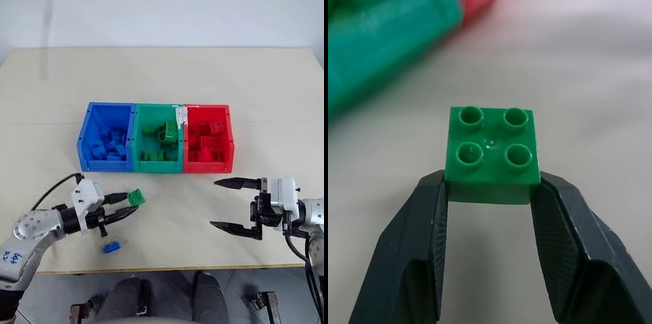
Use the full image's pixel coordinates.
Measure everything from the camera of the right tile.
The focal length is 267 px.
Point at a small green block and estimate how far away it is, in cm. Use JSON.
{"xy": [490, 149], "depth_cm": 9.3}
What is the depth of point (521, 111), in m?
0.097
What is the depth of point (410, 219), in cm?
6.8
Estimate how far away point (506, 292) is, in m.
0.083
